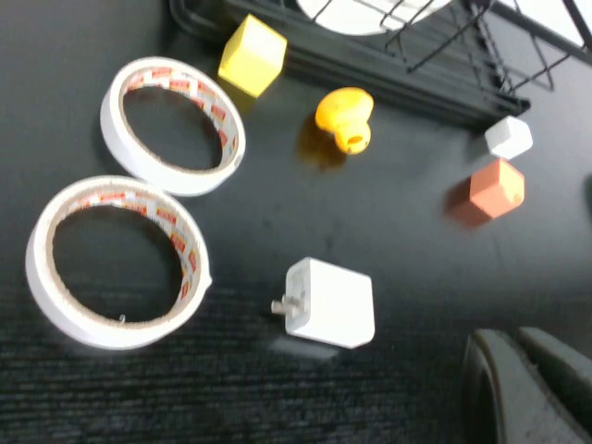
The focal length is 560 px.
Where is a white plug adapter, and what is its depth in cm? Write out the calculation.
Location: (329, 303)
Endpoints: (285, 292), (374, 314)
Apparent size = sqrt((374 - 285)**2 + (314 - 292)**2) = 92 px
Actual size ~ 6.1 cm
Distance from the camera = focal length * actual size / apparent size = 560 * 6.1 / 92 = 37.1 cm
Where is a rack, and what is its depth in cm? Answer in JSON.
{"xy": [416, 65], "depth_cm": 56.0}
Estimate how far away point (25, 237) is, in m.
0.30
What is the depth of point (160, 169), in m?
0.34
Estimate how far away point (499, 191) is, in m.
0.55
